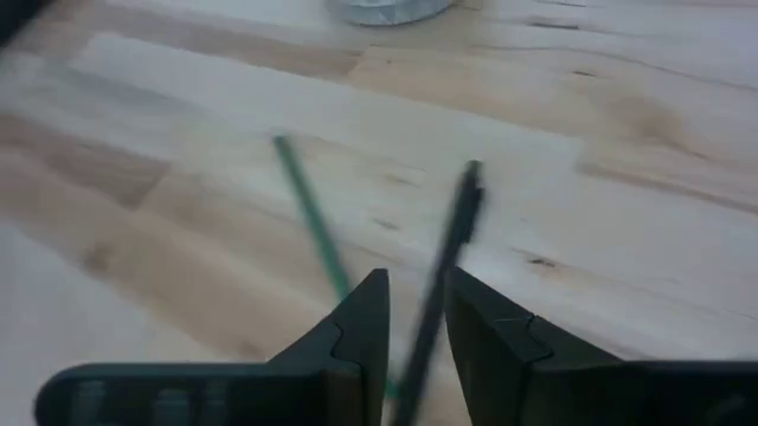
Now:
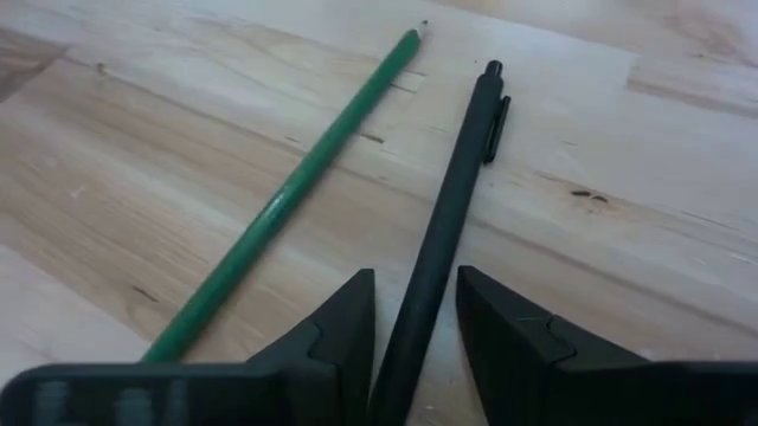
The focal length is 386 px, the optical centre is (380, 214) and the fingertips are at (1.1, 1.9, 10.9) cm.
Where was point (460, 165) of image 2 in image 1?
[448, 245]
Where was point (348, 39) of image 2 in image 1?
[371, 144]
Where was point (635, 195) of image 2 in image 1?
[577, 260]
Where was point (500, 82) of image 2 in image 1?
[478, 178]
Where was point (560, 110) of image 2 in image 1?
[525, 193]
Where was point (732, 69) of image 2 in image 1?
[659, 150]
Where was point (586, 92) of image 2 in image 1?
[544, 178]
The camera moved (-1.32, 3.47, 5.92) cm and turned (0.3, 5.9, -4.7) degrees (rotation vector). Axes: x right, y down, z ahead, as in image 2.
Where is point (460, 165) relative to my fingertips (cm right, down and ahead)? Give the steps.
Match in image 1: (448, 245)
Lens distortion: small
With the camera's turn undone = (448, 245) rotated by (-0.3, -5.9, 4.7) degrees = (405, 250)
Disparity in y = 250 - 165 = 85 px
Pixels from centre = 250 - 214 = 36 px
Depth = (focal length * move down - pixels from centre * move ahead) / disparity = (386 * 3.47 - 36 * 5.92) / 85 = (1339.42 - 213.12) / 85 = 1126.3 / 85 = 13.3 cm
Right of the camera = (x - centre x) * depth / focal length = (460 - 380) * 13.3 / 386 = 2.8 cm
Down from the camera = (y - centre y) * depth / focal length = (165 - 214) * 13.3 / 386 = -1.7 cm
From the fingertips = (right, down, depth) - fingertips = (2.8, -1.7, 13.3) - (1.1, 1.9, 10.9) = (1.7, -3.6, 2.4) cm
If I closed now, would that point be between the fingertips? no
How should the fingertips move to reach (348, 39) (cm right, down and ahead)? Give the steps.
Match in image 1: (371, 144)
Lens distortion: small
With the camera's turn undone = (371, 144) rotated by (-0.3, -5.9, 4.7) degrees = (337, 143)
Disparity in y = 143 - 39 = 104 px
Pixels from centre = 143 - 214 = -71 px
Depth = (focal length * move down - pixels from centre * move ahead) / disparity = (386 * 3.47 - (-71) * 5.92) / 104 = (1339.42 - (-420.32)) / 104 = 1759.74 / 104 = 16.9 cm
Right of the camera = (x - centre x) * depth / focal length = (348 - 380) * 16.9 / 386 = -1.4 cm
Down from the camera = (y - centre y) * depth / focal length = (39 - 214) * 16.9 / 386 = -7.7 cm
From the fingertips = (right, down, depth) - fingertips = (-1.4, -7.7, 16.9) - (1.1, 1.9, 10.9) = (-2.5, -9.6, 6.0) cm
If I closed now, would that point be between the fingertips? no
